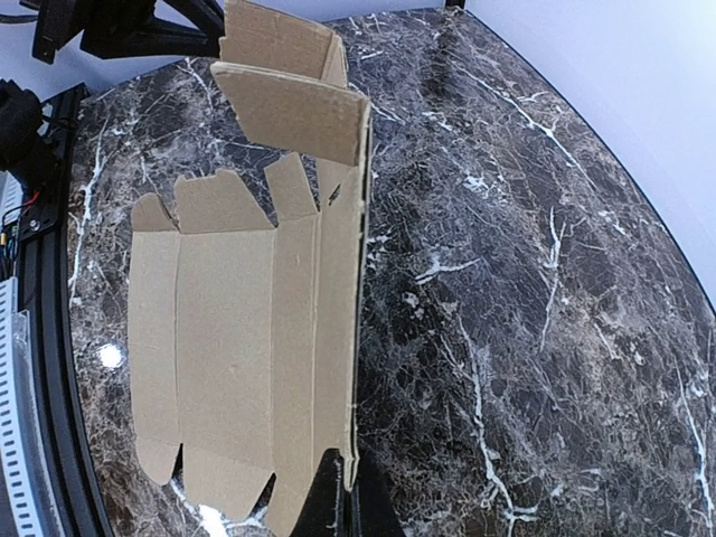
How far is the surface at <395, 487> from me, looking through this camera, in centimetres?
The camera is 27.0 cm from the surface at <395, 487>.

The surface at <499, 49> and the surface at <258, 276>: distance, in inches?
It's about 21.9 in.

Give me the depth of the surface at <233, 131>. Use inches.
Somewhere near 17.0 in.

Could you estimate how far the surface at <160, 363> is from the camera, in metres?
Around 0.272 m.

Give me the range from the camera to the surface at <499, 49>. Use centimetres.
53.2 cm, roughly.

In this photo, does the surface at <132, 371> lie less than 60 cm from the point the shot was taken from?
yes

